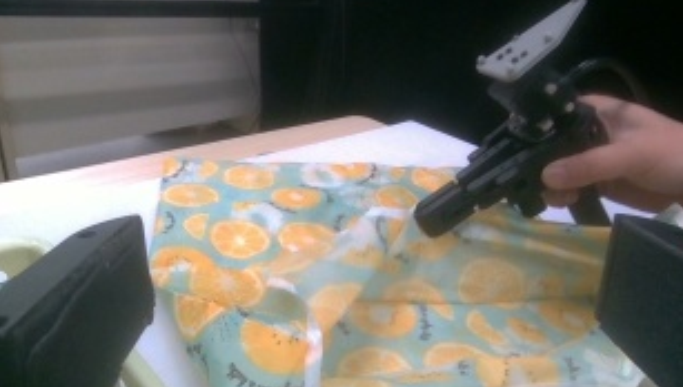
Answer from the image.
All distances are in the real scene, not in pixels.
Query: How far are point (501,154) and point (147,134) from each other? A rough figure will do. Write numbers in words.
Result: One hundred fifty-six centimetres
Query: Point (239,385) nearer to the lens than point (147,134)?
Result: Yes
Query: If you measured straight from point (212,96) to point (283,18) with a ruler, what would you get? A rough figure will do. Write numbers in words.
Result: Forty-seven centimetres
Query: From this vantage point, how far off is point (283,18)? A rough figure will do. Write numbers in words.
Result: One hundred fifty-two centimetres
Query: is point (212,96) nearer to camera compared to point (170,3)
Result: No
Query: Any idea how far point (397,176) is from point (239,385)? A rough figure will do. Write numbers in words.
Result: Thirty-three centimetres
